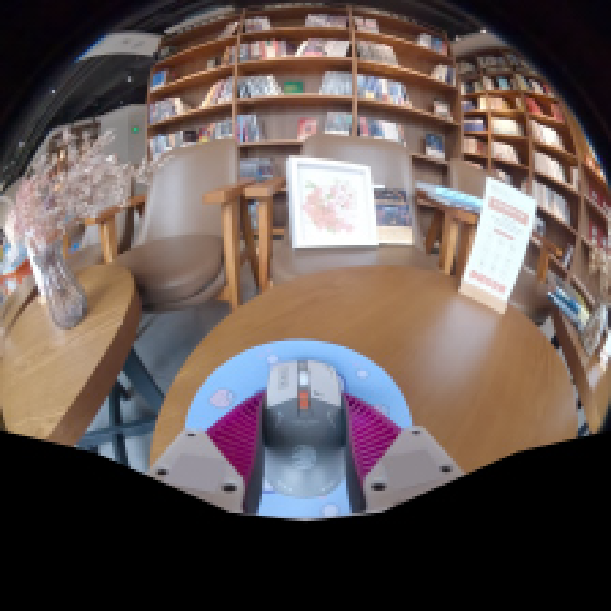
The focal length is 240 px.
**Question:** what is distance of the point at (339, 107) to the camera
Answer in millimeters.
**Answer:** Looks like 1390 millimeters.

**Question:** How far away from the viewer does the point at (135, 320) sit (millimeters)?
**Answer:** I'd estimate 325 millimeters.

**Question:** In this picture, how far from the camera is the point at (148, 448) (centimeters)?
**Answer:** Close to 53.6 centimeters.

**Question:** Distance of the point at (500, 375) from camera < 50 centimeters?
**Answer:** Yes.

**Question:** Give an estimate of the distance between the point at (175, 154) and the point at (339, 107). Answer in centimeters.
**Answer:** Approximately 137.6 centimeters.

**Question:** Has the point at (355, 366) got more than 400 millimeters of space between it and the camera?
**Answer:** No.

